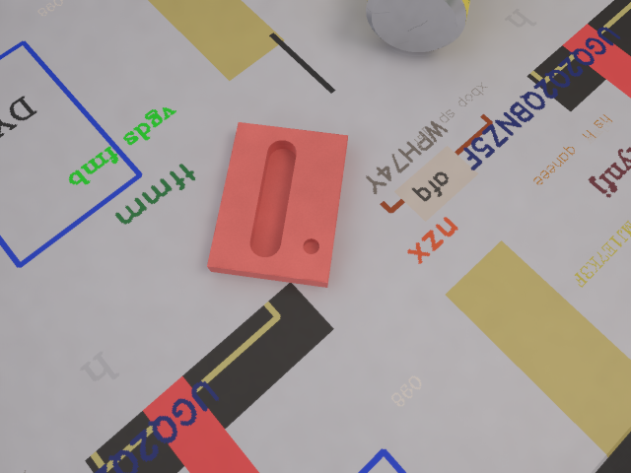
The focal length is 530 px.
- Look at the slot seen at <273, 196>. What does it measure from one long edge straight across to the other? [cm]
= 1.5
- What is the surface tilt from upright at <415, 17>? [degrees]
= 0
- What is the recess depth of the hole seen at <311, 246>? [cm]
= 0.5
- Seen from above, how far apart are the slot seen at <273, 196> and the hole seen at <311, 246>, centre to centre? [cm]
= 3.2
